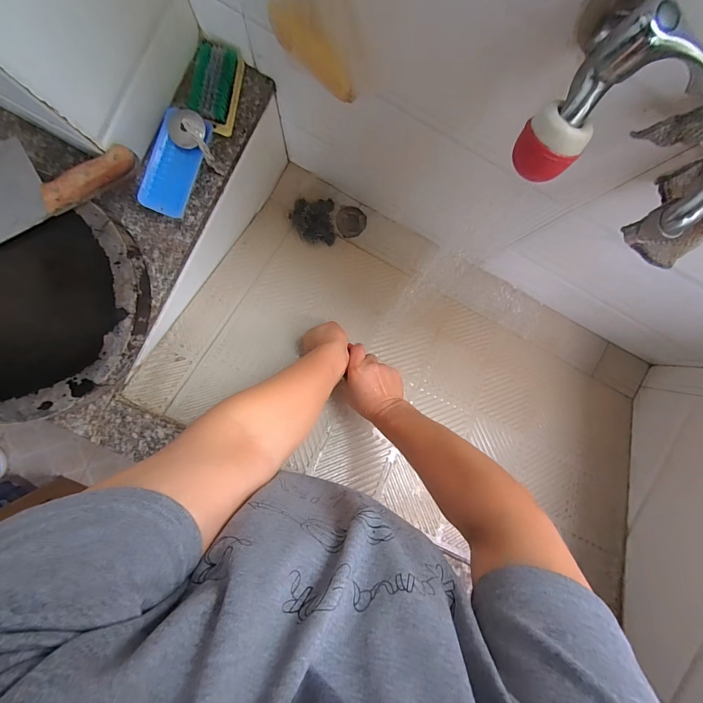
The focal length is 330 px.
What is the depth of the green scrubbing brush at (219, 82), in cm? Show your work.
Opposite edges: (232, 47), (215, 133)
Real span across the view ≈ 11.8 cm
Span in pixels = √((232 - 215)² + (133 - 47)²) = 88 px
Distance = focal length · real span / span in pixels = 330 · 11.8 / 88 = 44.3 cm
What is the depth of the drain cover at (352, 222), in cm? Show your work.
Opposite edges: (350, 205), (350, 239)
Real span across the view ≈ 6.8 cm
Span in pixels = 239 - 205 = 34 px
Distance = focal length · real span / span in pixels = 330 · 6.8 / 34 = 66.0 cm
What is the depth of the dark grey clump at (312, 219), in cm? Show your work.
Opposite edges: (328, 198), (328, 246)
Real span across the view ≈ 9.1 cm
Span in pixels = 246 - 198 = 48 px
Distance = focal length · real span / span in pixels = 330 · 9.1 / 48 = 62.6 cm
